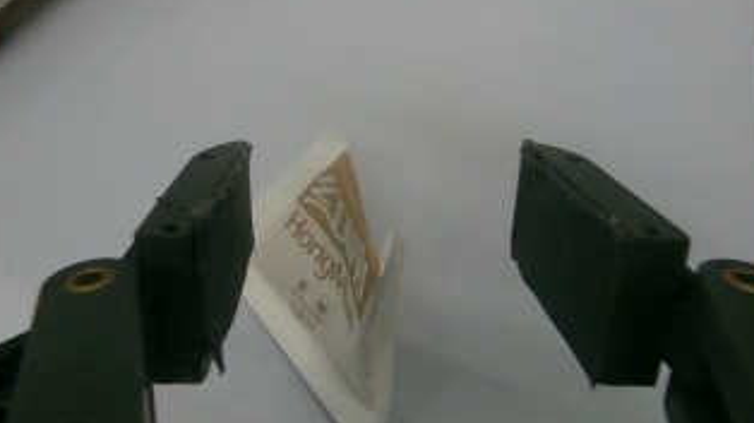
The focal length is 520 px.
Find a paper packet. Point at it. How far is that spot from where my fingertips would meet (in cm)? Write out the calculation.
Where the fingertips would meet: at (376, 172), depth: about 11.2 cm
Paper packet: at (320, 287), depth: about 12.9 cm
Ahead = object depth - fingertip depth = 12.9 - 11.2 = 1.7 cm
Right of the fingertips: about -1.2 cm
Down from the fingertips: about 2.9 cm
Distance = sqrt(ahead^2 + right^2 + down^2) = sqrt(1.7^2 + (-1.2)^2 + 2.9^2) = 3.6 cm
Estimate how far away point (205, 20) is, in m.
0.210
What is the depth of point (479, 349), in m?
0.128
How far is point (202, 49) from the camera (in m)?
0.200
